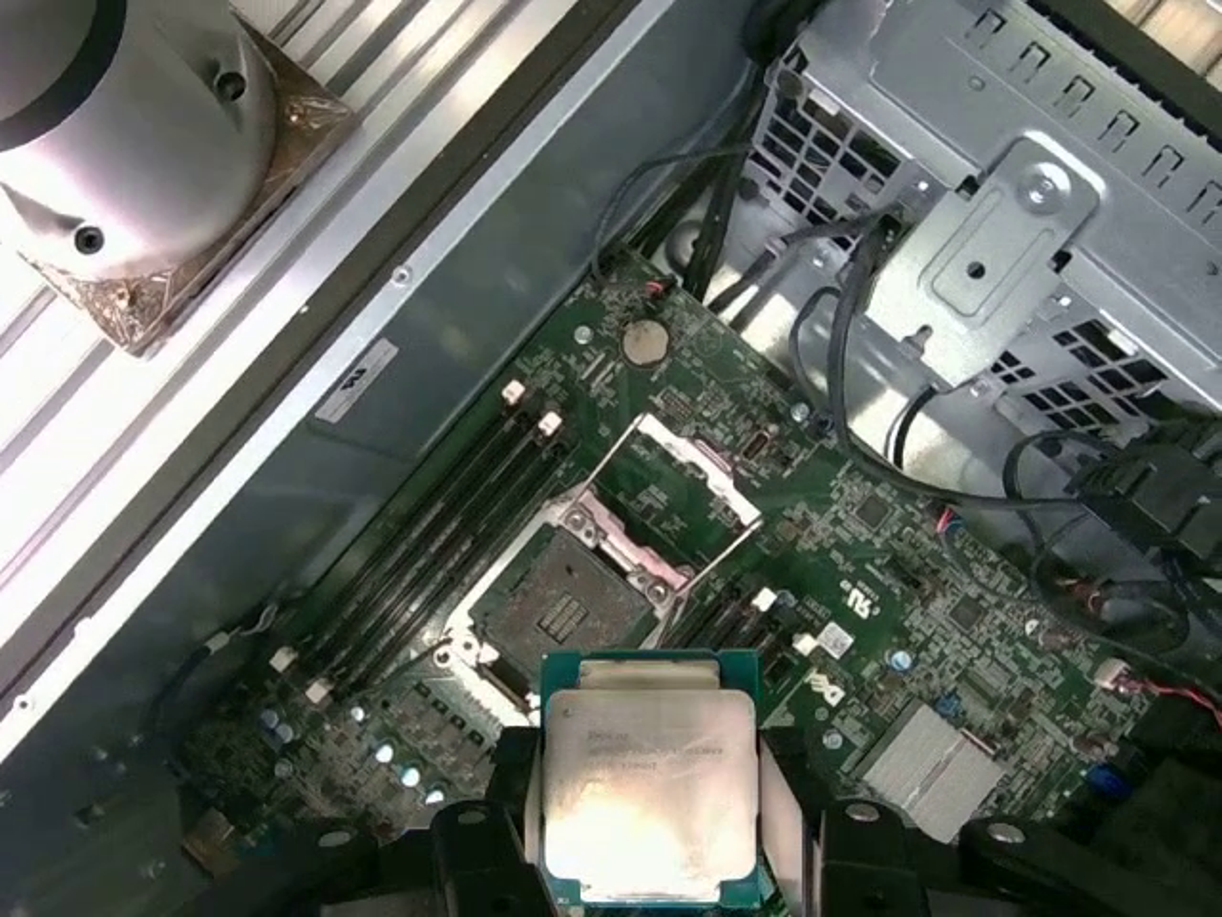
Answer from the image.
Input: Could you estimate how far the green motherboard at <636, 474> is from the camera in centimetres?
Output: Approximately 33.1 centimetres.
